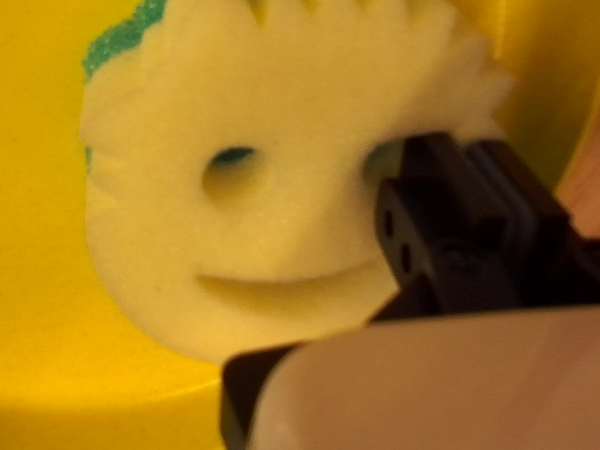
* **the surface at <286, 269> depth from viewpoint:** 0.164 meters
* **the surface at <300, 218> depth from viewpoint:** 0.158 meters
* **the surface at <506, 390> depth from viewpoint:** 0.076 meters
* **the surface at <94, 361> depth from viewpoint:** 0.221 meters
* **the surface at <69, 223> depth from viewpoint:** 0.184 meters
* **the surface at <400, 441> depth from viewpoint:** 0.071 meters
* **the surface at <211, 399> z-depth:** 0.234 meters
